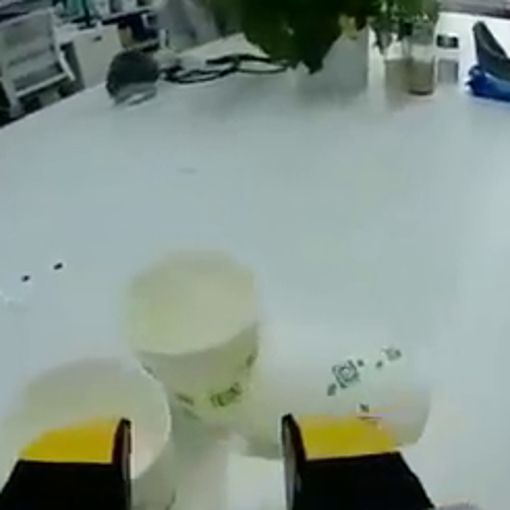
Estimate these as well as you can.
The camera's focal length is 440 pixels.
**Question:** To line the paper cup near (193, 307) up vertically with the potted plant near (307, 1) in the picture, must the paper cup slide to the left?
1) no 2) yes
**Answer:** 1

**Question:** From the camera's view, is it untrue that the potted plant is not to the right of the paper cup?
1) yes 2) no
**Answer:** 1

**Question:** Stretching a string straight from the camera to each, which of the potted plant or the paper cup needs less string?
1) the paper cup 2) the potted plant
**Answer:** 1

